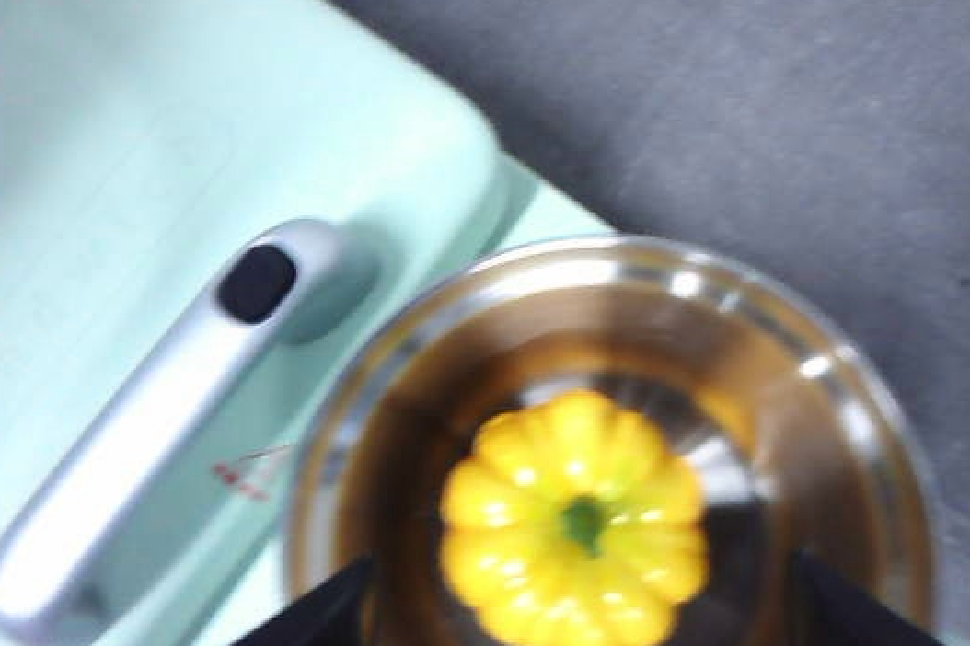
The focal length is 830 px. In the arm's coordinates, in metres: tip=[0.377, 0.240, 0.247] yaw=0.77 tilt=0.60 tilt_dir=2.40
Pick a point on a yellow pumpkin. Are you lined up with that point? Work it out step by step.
Yellow pumpkin: pixel (573, 527)
Where the gripper would land if it went straight down: (591, 580)
Gap right in the image ≈ -0.005 m
Gap up in the image ≈ 0.013 m
Image right, in the arm's axes = (cos(yaw), sin(yaw)) = (cos(0.77), sin(0.77)) = (0.718, 0.696)
Image up, in the arm's axes = (-sin(yaw), cos(yaw)) = (-0.696, 0.718)
Move = gap right × image right + gap up × image up = -0.005 × (0.718, 0.696) + 0.013 × (-0.696, 0.718) = (-0.013, 0.006) m
New position = tip + move = (0.377, 0.240) + (-0.013, 0.006) = (0.364, 0.246) m
Length of the move = √((-0.013)² + 0.006²) = 0.014 m
Lined up (within 0.02 m)? 0.014 < 0.02, so yes
